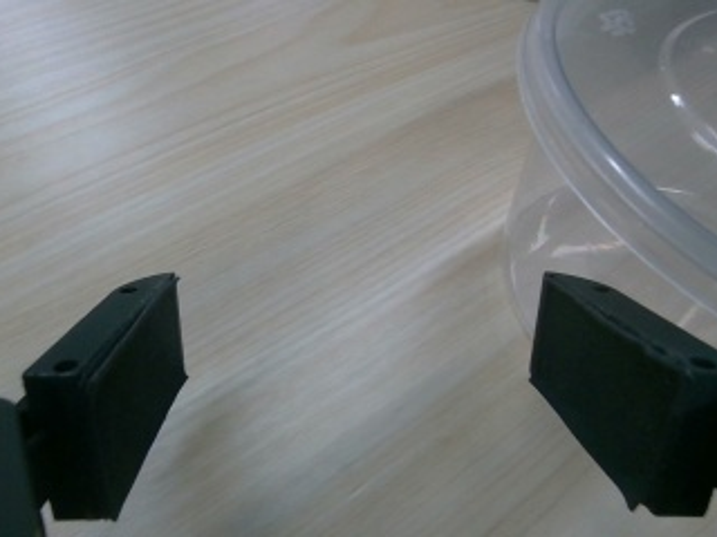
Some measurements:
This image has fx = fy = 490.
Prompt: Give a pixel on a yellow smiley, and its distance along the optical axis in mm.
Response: yellow smiley not visible

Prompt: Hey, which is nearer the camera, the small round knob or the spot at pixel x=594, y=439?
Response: no small round knob in view

Prompt: Point to the bowl.
Response: x=677, y=168

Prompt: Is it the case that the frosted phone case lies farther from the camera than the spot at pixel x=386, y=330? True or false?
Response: no frosted phone case in view

